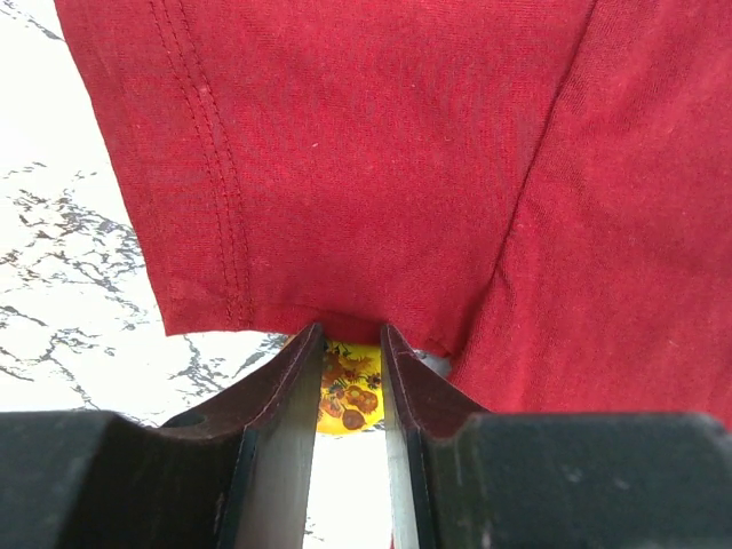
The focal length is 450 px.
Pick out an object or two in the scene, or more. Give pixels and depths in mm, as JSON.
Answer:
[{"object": "brooch", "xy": [350, 391], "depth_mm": 156}, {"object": "T-shirt", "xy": [378, 149], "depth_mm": 135}]

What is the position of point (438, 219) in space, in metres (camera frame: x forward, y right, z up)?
(0.142, 0.022, 0.019)

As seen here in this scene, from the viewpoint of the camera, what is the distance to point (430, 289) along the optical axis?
5.86 inches

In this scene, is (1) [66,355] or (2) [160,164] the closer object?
(2) [160,164]

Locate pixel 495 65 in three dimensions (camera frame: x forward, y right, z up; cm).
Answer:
(12.9, 3.7, 6.2)

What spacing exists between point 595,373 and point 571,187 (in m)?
0.072

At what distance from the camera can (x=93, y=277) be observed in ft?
0.478

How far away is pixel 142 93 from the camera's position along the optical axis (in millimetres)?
127

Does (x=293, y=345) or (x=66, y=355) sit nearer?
(x=293, y=345)

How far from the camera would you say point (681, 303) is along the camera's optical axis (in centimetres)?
15.9

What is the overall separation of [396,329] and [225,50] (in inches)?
3.72

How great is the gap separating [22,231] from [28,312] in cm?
2.8

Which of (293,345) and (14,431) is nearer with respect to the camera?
(14,431)

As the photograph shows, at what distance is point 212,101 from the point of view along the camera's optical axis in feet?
0.420

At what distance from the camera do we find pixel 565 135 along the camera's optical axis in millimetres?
134

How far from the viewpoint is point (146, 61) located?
124 mm

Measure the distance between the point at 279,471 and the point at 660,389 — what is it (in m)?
0.156

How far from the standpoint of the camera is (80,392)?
6.27 inches
